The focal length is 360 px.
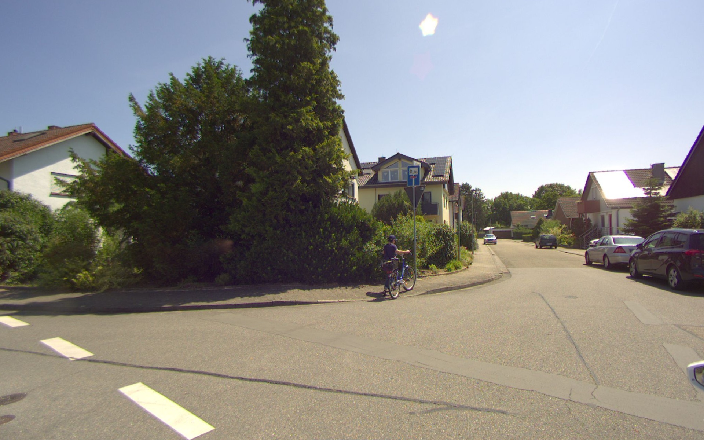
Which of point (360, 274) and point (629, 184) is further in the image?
point (629, 184)

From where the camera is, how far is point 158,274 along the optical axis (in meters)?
10.4

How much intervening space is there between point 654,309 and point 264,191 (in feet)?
30.0

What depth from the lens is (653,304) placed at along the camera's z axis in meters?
7.66

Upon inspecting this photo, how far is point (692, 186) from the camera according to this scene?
65.4 feet

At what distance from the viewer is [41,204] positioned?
17281 millimetres

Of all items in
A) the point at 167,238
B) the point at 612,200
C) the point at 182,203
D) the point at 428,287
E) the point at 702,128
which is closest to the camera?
the point at 428,287

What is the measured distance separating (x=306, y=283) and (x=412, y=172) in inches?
189

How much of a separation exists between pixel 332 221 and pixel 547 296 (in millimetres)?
5714

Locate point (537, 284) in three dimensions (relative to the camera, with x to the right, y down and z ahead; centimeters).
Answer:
(520, 168, 1025)

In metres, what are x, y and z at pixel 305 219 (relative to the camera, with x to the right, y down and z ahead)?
(-1.35, -0.09, 10.03)

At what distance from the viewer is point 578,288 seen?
9694mm

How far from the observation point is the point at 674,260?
9729 millimetres

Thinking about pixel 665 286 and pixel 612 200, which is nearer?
pixel 665 286

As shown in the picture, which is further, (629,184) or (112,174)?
(629,184)

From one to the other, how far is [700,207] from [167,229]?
1010 inches

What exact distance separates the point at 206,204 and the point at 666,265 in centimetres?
1451

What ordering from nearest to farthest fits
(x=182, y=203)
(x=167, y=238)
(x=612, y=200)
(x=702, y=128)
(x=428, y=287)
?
(x=428, y=287) → (x=182, y=203) → (x=167, y=238) → (x=702, y=128) → (x=612, y=200)

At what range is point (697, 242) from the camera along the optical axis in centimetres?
960

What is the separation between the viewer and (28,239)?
496 inches

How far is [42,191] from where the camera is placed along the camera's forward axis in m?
20.9

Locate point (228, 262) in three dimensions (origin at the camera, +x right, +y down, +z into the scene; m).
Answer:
(-3.50, 1.06, 9.99)

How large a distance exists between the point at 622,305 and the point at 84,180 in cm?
1431
